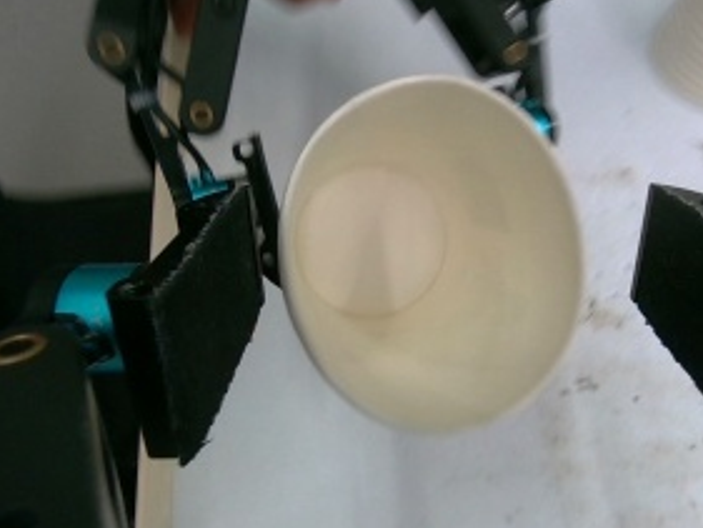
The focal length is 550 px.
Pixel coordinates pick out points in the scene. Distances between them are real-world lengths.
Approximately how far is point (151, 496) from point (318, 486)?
0.060 meters

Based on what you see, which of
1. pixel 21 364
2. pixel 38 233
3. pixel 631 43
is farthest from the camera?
pixel 38 233

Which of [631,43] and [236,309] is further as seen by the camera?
[631,43]

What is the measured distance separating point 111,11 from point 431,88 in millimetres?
73

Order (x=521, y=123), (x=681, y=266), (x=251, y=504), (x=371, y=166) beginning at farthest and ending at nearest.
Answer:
(x=251, y=504) > (x=371, y=166) > (x=521, y=123) > (x=681, y=266)

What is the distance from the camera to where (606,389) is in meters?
0.213

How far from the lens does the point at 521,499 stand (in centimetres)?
19.8

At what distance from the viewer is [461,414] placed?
0.419 feet

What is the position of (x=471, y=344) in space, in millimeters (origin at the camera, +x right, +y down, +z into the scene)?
(33, 22, 145)

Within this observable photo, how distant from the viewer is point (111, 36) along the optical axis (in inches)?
4.87

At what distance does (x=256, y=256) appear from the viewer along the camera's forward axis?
0.392ft

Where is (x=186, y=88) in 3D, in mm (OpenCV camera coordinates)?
(-37, -40, 127)

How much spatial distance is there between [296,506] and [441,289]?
0.100 metres

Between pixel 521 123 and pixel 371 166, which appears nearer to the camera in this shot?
pixel 521 123

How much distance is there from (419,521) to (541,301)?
4.14 inches

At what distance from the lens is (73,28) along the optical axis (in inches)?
42.55

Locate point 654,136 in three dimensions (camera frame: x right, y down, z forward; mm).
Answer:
(154, -65, 261)

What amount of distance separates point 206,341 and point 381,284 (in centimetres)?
8.2

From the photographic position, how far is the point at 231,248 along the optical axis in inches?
3.97

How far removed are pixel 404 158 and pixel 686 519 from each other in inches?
6.79

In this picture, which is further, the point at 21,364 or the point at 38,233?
the point at 38,233

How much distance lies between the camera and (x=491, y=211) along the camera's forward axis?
149 mm

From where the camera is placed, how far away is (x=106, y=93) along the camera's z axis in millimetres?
1021
